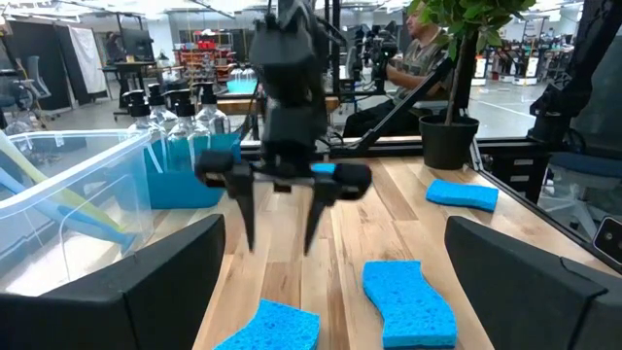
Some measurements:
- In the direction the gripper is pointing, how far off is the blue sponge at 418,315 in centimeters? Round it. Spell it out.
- thirteen centimetres
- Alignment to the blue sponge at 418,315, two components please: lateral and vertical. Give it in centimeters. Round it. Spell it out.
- nine centimetres right, then sixteen centimetres down
